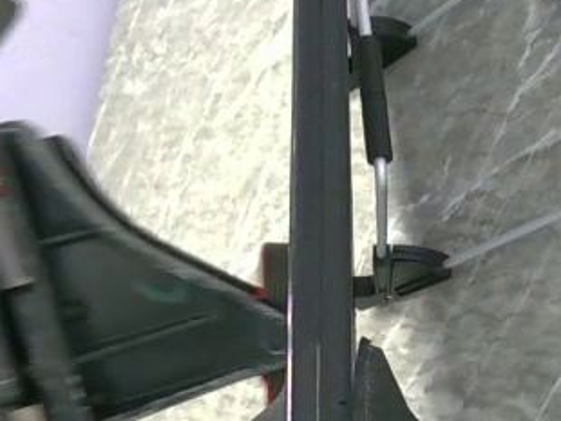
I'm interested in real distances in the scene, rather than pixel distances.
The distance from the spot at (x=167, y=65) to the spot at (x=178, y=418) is 337 millimeters.
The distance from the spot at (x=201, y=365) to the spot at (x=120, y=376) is 26 millimeters.
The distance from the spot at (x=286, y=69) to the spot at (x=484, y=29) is 187 millimeters.
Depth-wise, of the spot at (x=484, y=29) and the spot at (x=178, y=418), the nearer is the spot at (x=484, y=29).
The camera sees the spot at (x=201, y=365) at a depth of 243 millimeters.
